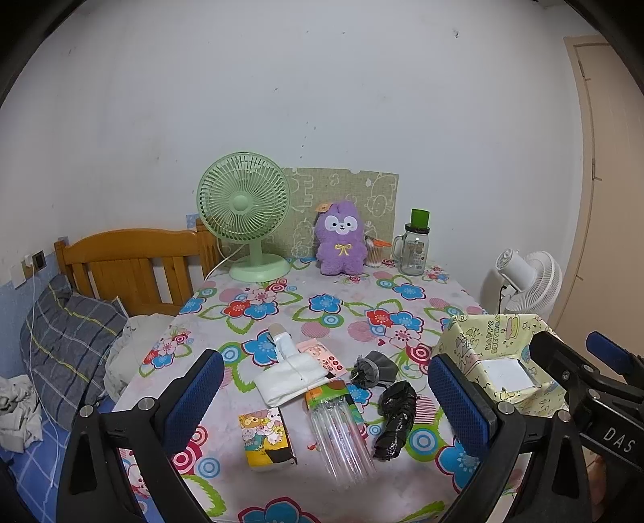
A rope from the camera is just long enough to reach the purple plush toy. Would it reach the pink card at (312, 345) too?
A: no
B: yes
B: yes
If the photo were rotated 90 degrees clockwise, which would be further left: the purple plush toy or the pink card at (312, 345)?
A: the purple plush toy
B: the pink card
B: the pink card
